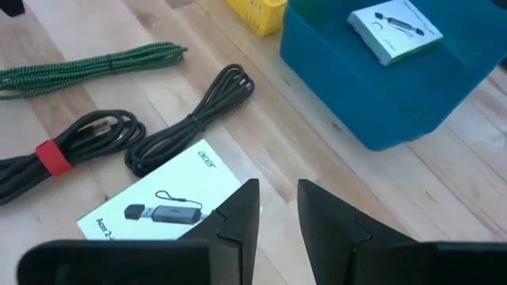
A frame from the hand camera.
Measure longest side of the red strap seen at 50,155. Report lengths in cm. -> 2.6 cm
